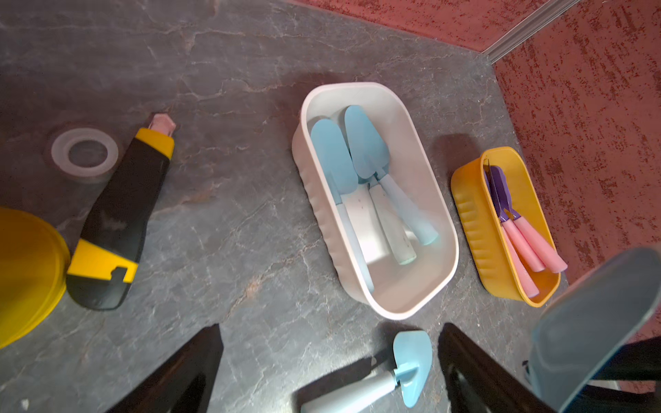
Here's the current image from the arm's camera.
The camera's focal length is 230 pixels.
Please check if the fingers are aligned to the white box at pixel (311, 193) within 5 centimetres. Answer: Yes.
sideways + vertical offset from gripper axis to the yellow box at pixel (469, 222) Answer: 24.1 centimetres to the right, 11.6 centimetres down.
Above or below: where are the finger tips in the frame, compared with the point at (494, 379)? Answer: Above.
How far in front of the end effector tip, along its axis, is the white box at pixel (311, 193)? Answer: 17.8 centimetres.
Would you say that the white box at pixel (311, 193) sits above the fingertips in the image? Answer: Yes.
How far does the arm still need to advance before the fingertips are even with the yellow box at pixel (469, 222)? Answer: 27.8 centimetres.
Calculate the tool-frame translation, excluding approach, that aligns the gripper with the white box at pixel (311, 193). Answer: 1.8 centimetres to the left, 2.0 centimetres down.
